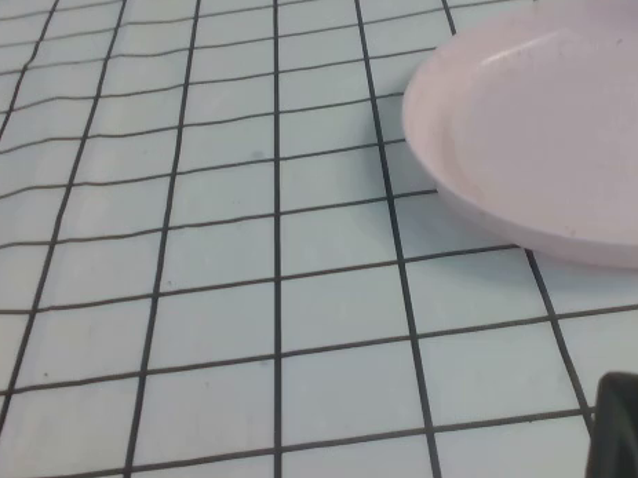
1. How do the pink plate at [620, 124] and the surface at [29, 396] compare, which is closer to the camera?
The surface at [29, 396]
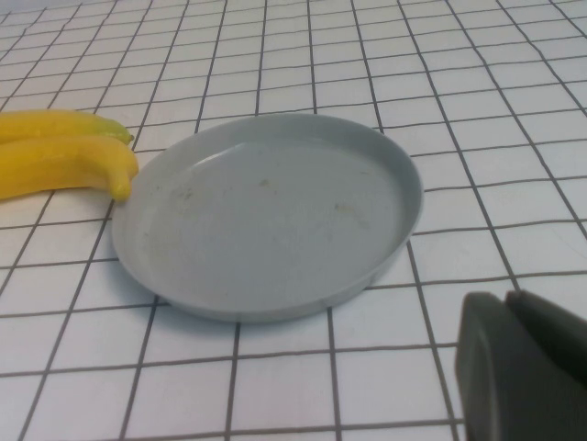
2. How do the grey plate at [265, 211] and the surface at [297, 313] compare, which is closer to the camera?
The surface at [297, 313]
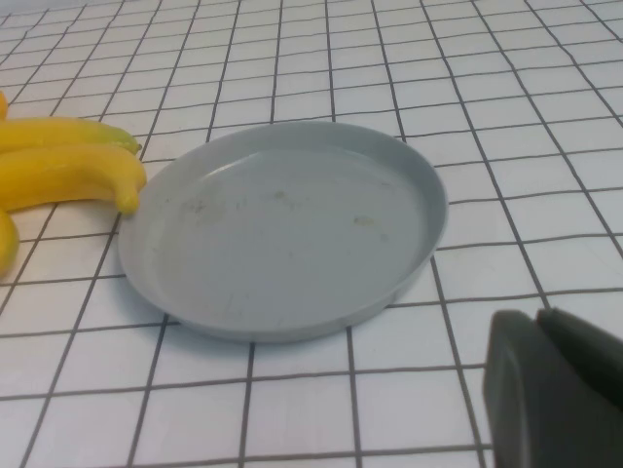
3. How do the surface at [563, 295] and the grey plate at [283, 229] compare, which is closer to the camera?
The surface at [563, 295]
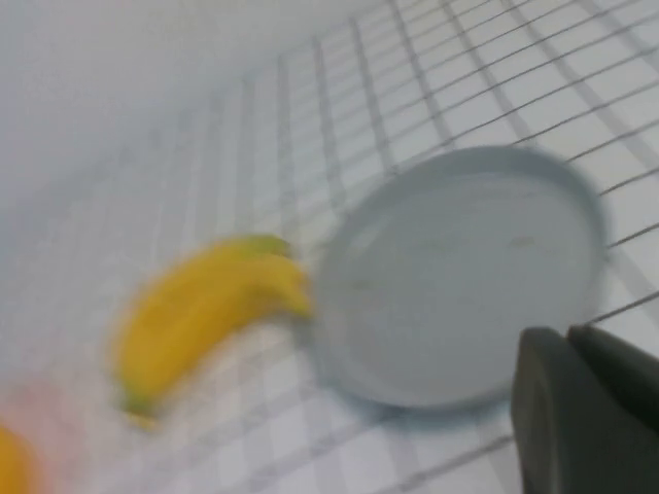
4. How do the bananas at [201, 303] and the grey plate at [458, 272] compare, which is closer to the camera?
The grey plate
